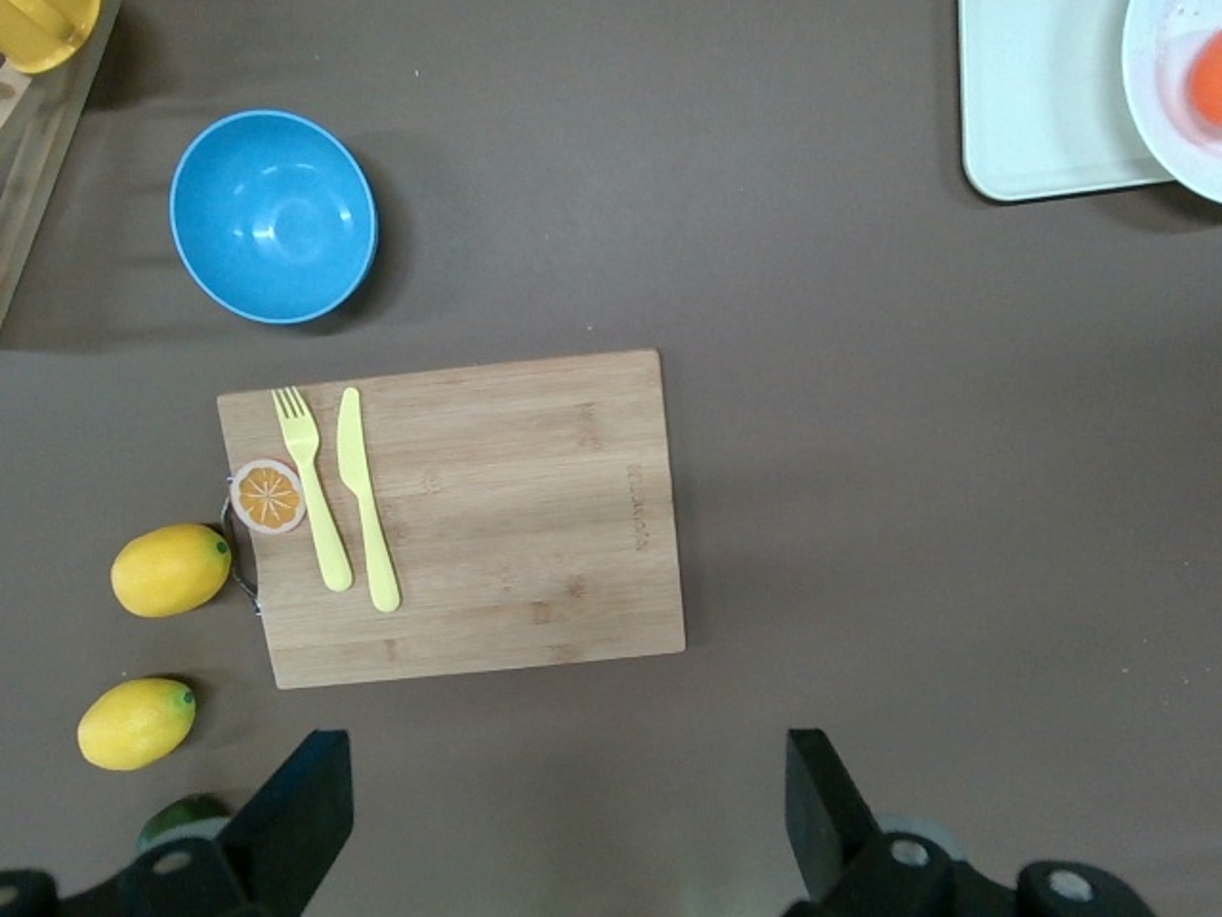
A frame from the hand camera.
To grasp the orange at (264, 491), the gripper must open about 54 mm.
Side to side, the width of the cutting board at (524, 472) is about 321 mm.
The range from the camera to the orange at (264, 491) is 553 mm.
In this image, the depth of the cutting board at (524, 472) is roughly 557 mm.
